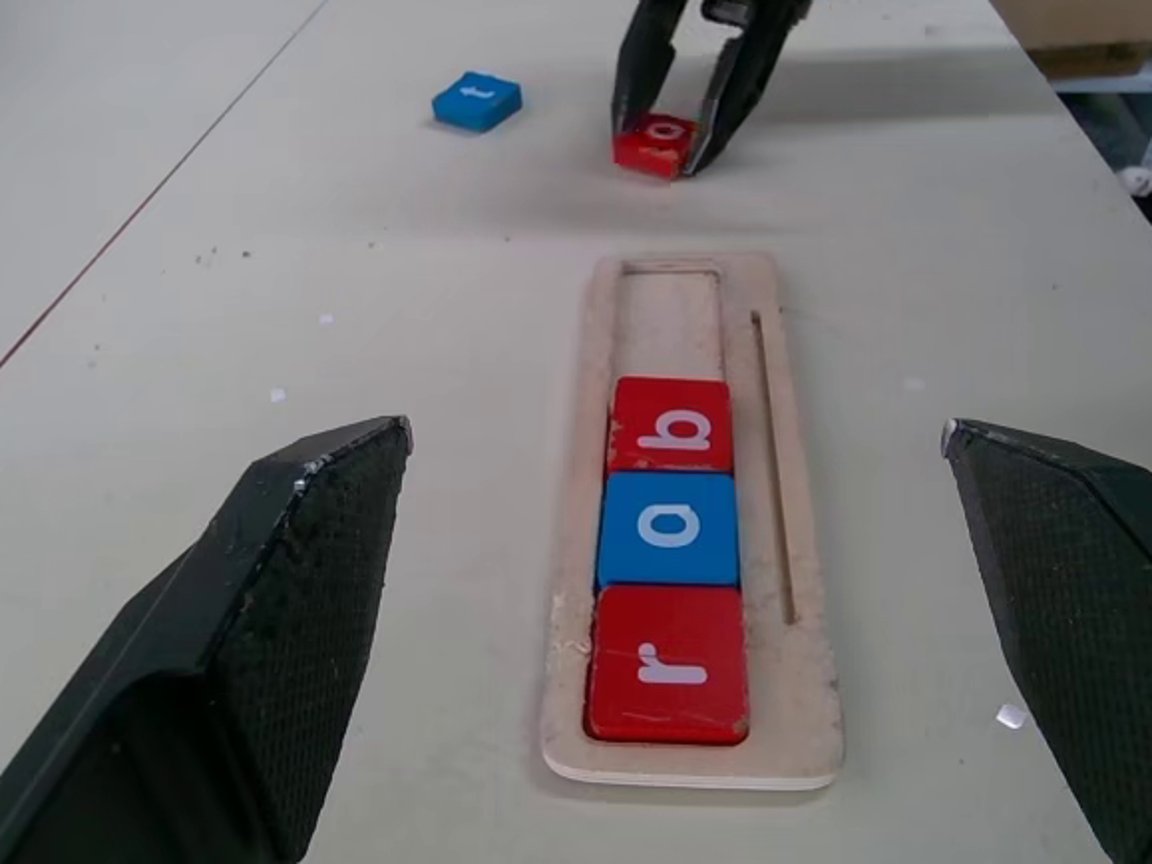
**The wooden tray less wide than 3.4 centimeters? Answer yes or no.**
No

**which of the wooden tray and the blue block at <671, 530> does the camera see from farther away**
The wooden tray

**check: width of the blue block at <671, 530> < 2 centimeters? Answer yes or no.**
No

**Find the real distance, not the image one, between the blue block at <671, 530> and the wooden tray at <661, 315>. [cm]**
Roughly 8.6 centimeters

